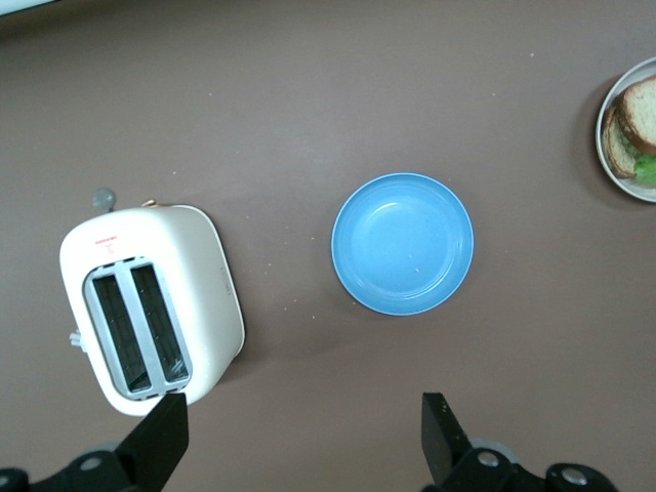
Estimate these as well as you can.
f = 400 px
### How much is the width of the blue plate in cm?
roughly 19.9 cm

### what is distance of the blue plate to the camera
Report lengths in cm.
roughly 56.6 cm

### Which is the far one, the bread or the white toaster?
the bread

